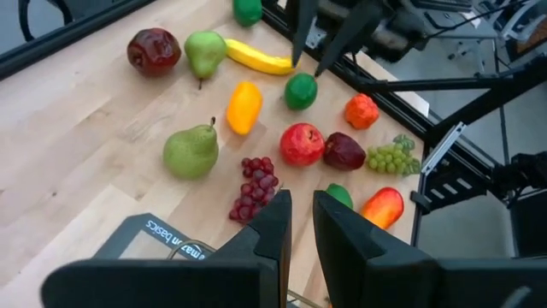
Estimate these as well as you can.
**Give me the range from the camera to pixel 43,247. [cm]**
About 32.1 cm from the camera.

**Under 80 cm from the camera, pixel 111,70?**
yes

**Find the distance between pixel 222,157 and pixel 73,175. [cm]**
Estimated: 21.1 cm.

**Range to pixel 185,218, in cm?**
40.3 cm, roughly.

**What's the distance to pixel 222,157 from the camera position, in cm?**
About 47.3 cm from the camera.

